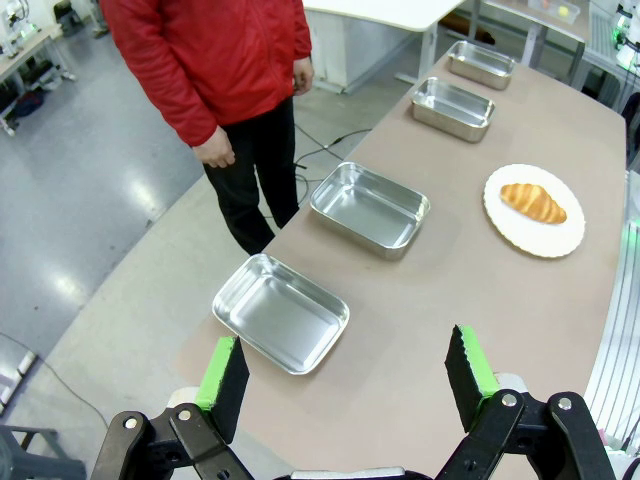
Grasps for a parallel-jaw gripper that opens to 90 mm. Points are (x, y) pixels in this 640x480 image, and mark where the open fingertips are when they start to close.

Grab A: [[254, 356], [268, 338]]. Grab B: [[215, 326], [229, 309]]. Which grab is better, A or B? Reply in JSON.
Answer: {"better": "A", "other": "slips"}

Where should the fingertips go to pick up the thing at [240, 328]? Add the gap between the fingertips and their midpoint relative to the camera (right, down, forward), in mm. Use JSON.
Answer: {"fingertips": [[280, 317], [305, 270]], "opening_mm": 85, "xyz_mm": [-42, 74, 550]}

